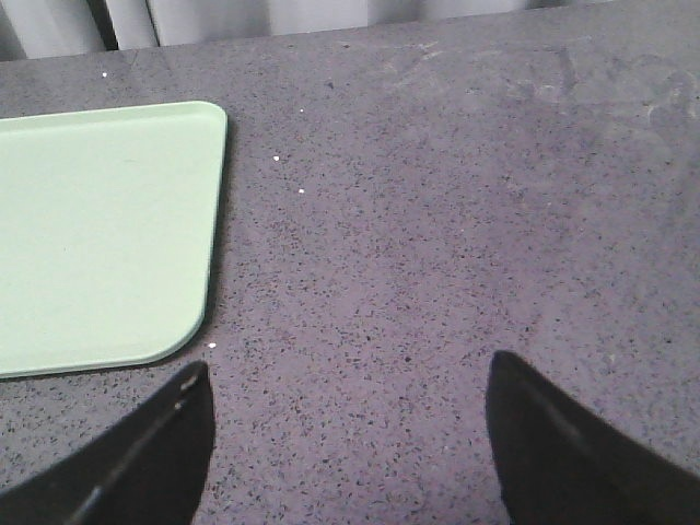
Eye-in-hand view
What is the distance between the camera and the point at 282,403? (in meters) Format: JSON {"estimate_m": 0.299}
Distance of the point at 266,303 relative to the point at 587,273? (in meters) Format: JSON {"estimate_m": 0.206}
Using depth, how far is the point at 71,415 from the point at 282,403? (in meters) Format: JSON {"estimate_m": 0.118}
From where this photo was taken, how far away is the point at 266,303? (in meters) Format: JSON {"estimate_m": 0.345}
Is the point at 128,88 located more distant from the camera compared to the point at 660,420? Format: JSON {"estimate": true}
